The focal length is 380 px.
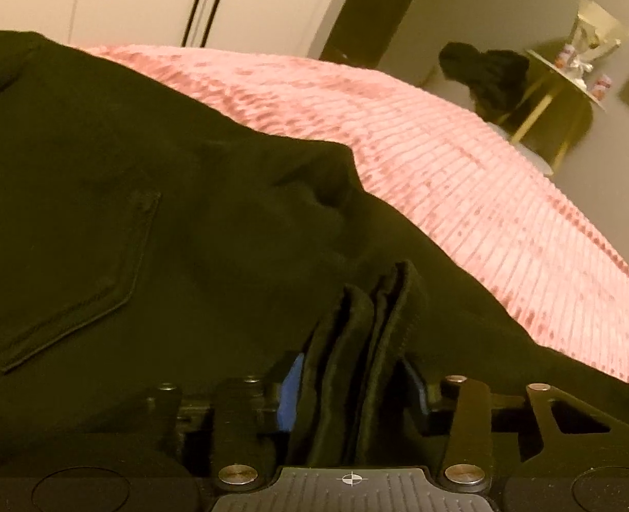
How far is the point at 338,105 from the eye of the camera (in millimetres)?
396

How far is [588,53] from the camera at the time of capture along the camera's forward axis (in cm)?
114.7

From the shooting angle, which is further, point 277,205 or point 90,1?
point 90,1

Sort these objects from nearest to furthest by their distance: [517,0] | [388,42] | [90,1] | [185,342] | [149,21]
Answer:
[185,342] < [90,1] < [149,21] < [517,0] < [388,42]

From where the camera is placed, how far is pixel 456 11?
183.9 centimetres

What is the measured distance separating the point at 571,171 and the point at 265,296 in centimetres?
196.7

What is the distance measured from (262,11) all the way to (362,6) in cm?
139.2

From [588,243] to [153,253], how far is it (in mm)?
515

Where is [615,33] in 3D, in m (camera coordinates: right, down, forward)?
(1.269, -1.002, 1.065)

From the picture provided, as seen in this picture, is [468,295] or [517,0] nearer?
[468,295]

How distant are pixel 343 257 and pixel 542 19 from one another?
2.128 metres

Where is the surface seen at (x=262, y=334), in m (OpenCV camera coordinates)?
(-0.020, 0.030, 0.147)

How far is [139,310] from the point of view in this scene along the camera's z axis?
0.434ft

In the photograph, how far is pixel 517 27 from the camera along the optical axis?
159.0 centimetres

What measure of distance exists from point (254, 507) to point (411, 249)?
18.4 cm

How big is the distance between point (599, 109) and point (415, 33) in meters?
1.230

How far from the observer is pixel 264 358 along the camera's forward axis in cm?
14.1

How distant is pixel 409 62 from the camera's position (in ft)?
7.125

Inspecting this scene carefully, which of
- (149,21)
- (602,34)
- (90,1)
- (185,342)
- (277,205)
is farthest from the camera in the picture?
(602,34)

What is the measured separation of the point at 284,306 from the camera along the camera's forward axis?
0.521 ft

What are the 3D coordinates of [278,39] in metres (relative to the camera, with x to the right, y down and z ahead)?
(-0.139, -0.745, 1.176)

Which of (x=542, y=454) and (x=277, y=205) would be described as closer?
(x=542, y=454)

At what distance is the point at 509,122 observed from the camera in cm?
159.5
